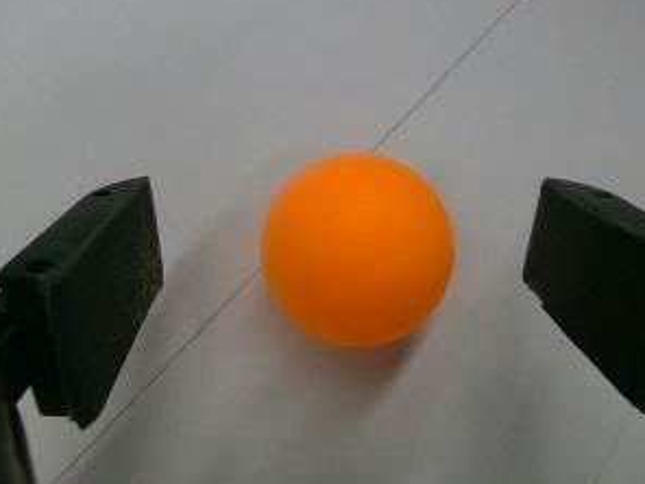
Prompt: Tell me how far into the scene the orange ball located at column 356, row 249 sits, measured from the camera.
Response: Approx. 8.4 cm

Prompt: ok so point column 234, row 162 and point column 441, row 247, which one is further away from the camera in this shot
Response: Point column 234, row 162

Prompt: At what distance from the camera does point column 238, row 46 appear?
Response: Approx. 14.2 cm

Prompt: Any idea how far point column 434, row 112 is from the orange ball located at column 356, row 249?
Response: Approx. 7.7 cm

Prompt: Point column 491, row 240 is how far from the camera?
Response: Approx. 13.0 cm

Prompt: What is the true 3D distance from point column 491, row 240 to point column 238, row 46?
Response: Approx. 9.3 cm

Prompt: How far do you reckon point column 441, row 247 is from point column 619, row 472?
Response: Approx. 7.5 cm

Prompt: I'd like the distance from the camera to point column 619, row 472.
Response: Approx. 11.2 cm

